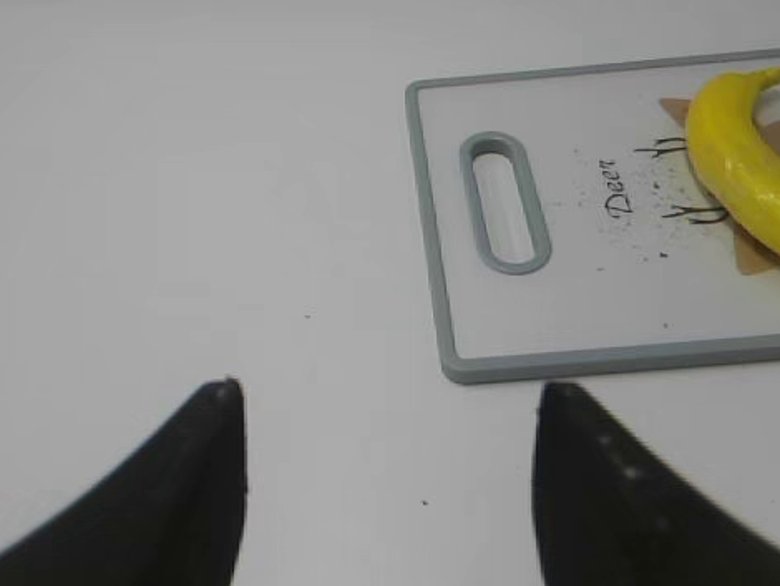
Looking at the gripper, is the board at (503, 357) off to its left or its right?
right
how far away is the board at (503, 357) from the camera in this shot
15.6 in
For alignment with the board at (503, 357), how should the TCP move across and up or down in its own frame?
right by 2.3 in, down by 5.0 in
